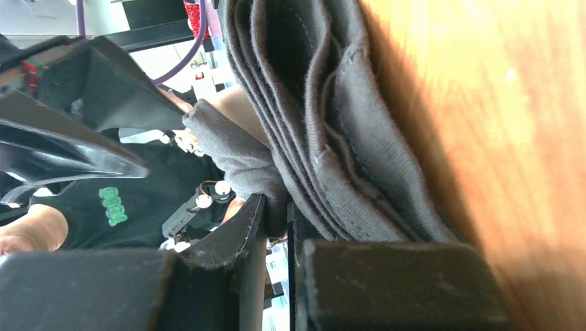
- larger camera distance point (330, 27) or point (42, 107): point (42, 107)
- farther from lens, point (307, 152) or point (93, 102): point (93, 102)
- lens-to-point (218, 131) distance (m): 0.136
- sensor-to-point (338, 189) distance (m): 0.092
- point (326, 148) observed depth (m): 0.094
